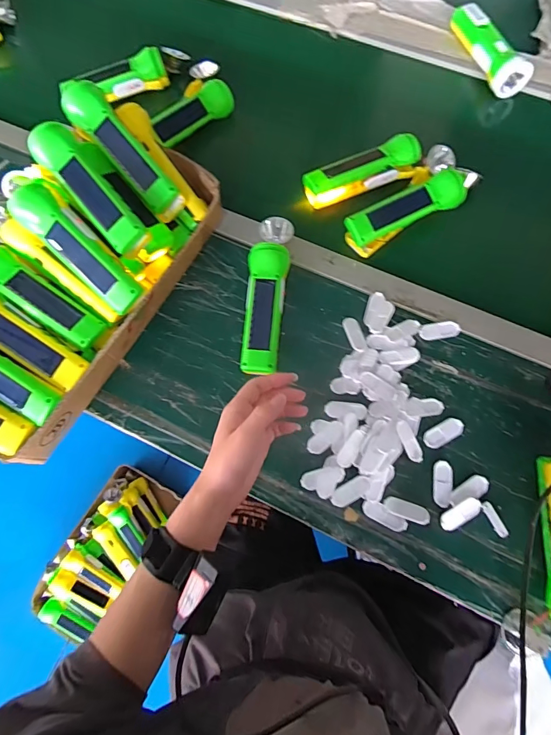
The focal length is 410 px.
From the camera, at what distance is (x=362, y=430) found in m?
0.499

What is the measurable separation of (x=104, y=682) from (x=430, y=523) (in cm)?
35.3

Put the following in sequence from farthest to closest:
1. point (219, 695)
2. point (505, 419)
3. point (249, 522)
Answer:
point (249, 522) > point (505, 419) > point (219, 695)

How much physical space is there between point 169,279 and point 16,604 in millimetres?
1183

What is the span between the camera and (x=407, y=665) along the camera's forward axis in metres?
0.506

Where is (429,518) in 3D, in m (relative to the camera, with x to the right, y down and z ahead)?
(0.175, 0.171, 0.470)

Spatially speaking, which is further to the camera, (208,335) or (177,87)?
(177,87)

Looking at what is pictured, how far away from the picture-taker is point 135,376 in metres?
0.535

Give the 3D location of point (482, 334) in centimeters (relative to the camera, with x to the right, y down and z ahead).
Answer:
(26.5, -4.2, 53.0)

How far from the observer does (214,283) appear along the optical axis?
0.568 m

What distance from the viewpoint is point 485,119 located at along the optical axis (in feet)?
2.320

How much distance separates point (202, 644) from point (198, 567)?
0.690 ft

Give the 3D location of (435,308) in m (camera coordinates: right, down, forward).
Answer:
(0.211, -0.077, 0.547)

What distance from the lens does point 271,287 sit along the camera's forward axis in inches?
20.42

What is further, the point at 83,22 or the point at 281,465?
the point at 83,22

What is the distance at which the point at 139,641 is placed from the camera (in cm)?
36.5

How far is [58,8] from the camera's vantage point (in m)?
1.058

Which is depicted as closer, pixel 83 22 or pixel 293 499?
pixel 293 499

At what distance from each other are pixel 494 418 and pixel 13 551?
1.349m

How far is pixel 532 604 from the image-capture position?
443mm

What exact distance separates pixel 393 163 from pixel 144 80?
0.414 metres

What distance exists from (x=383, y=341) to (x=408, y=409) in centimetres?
9.0

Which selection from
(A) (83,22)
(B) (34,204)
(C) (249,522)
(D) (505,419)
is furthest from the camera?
(A) (83,22)
